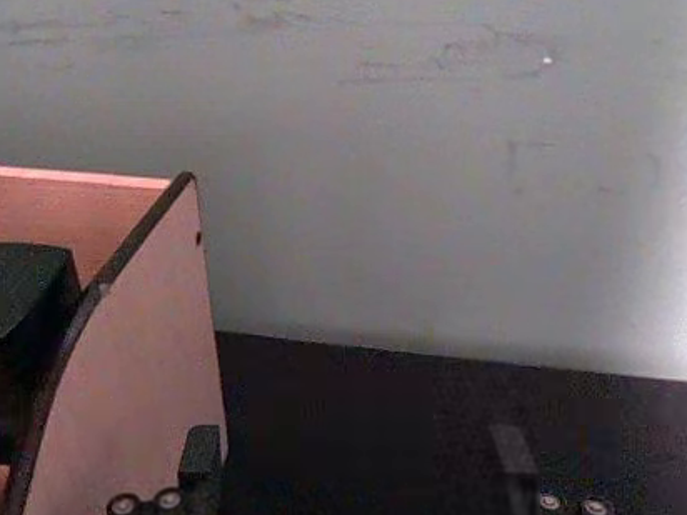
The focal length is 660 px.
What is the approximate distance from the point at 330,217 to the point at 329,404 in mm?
91

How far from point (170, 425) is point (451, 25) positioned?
0.620 ft

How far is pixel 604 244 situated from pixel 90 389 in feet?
0.794

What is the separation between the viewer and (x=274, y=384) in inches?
12.97

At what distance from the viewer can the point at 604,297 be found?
0.328m

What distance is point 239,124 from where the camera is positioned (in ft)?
1.002

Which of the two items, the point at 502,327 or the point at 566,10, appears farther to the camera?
the point at 502,327

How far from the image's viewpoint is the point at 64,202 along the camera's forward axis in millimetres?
224

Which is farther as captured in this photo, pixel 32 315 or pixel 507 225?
pixel 507 225

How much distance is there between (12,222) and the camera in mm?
233

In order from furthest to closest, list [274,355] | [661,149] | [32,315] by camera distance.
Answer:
1. [274,355]
2. [661,149]
3. [32,315]

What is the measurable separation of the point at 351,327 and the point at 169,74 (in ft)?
0.533

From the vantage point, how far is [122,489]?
0.610ft

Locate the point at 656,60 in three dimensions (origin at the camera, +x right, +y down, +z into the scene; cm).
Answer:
(12.6, -7.9, 26.5)

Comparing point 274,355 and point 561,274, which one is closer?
point 561,274

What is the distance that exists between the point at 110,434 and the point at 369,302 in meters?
0.193

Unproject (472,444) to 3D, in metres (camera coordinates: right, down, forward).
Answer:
(0.058, 0.084, 0.299)

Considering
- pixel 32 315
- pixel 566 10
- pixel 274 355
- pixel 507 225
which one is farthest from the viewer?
pixel 274 355

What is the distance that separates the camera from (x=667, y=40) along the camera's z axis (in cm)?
26.0

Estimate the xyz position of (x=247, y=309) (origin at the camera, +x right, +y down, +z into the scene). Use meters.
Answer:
(-0.054, 0.029, 0.366)

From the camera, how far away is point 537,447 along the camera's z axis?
0.298 meters

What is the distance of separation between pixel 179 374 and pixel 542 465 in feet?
0.544

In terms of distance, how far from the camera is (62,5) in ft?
0.937
